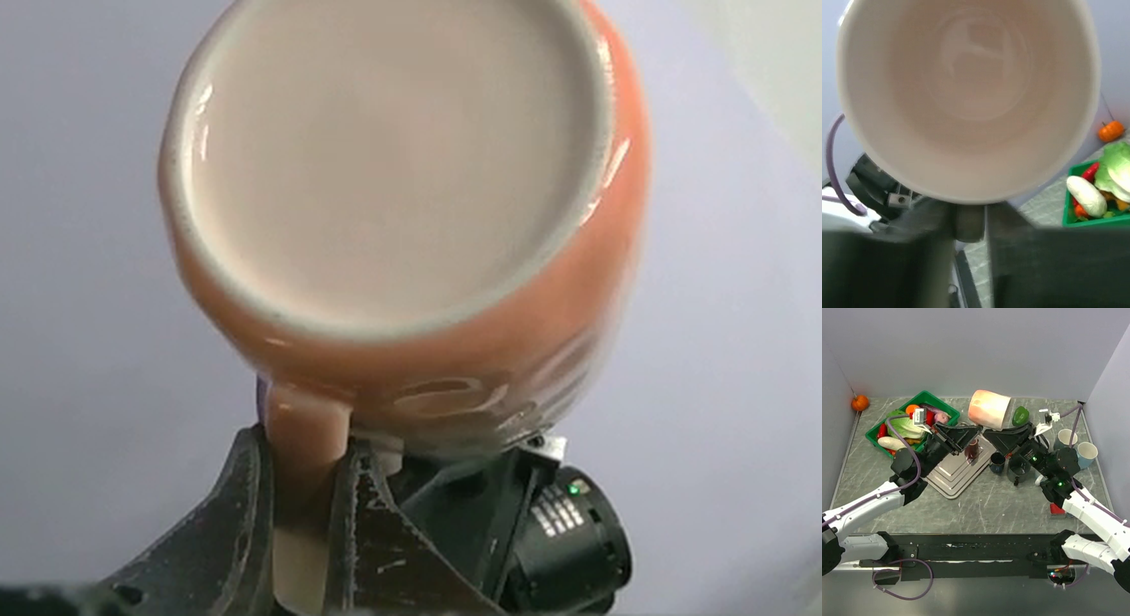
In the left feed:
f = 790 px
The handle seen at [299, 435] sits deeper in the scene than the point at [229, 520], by 1 inch.
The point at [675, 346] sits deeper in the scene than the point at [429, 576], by 27 inches.
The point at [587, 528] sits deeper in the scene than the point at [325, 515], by 9 inches.
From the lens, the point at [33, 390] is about 28 inches away.
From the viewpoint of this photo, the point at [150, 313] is 28 inches away.
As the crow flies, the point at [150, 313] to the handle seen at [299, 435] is 25 inches.
